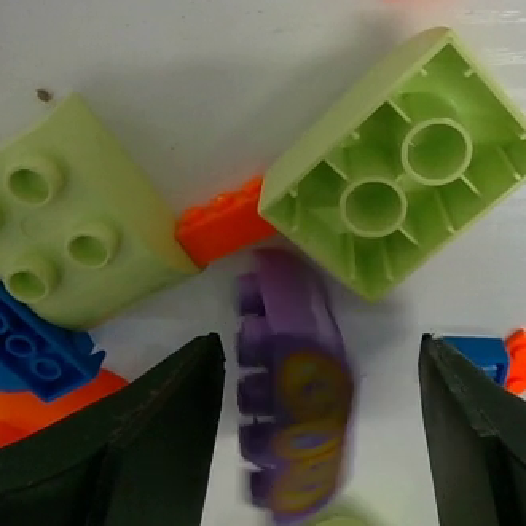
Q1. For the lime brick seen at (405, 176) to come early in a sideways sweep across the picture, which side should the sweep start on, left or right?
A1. right

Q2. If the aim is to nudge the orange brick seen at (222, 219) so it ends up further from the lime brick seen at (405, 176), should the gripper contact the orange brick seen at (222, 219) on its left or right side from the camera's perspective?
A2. right

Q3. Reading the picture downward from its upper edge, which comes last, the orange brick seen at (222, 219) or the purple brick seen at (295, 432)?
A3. the purple brick

